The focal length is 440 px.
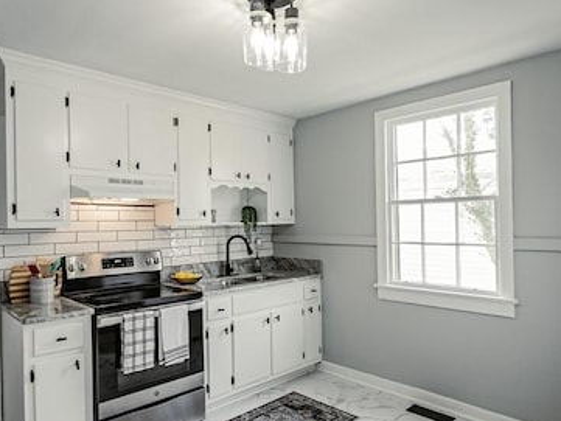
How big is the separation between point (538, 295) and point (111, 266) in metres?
3.00

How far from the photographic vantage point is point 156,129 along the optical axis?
335 cm

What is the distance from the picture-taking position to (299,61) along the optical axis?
82.7 inches

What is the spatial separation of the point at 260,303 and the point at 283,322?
34 centimetres

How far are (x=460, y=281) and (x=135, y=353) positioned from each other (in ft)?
7.88

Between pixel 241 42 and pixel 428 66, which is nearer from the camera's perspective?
pixel 241 42

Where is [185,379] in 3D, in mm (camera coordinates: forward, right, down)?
(3031, -677, 1198)

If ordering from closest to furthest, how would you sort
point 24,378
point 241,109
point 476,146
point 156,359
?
point 24,378 < point 156,359 < point 476,146 < point 241,109

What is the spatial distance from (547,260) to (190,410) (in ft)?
8.51

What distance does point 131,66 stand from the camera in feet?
9.57

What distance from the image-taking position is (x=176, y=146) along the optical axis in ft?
11.4

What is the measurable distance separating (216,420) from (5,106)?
2.56m

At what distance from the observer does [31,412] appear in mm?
2345

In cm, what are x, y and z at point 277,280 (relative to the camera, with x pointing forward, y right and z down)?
(387, -4, 62)

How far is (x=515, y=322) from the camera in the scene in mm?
3136

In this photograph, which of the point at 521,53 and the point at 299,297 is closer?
the point at 521,53

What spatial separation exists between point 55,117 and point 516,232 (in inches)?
124

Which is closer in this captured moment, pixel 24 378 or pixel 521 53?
pixel 24 378

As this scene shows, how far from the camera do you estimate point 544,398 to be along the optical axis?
9.80ft

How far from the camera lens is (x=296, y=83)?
134 inches

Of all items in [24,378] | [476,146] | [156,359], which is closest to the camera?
[24,378]

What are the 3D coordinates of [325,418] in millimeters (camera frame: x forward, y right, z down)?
(3209, 316, 1522)

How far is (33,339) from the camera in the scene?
2.37 m
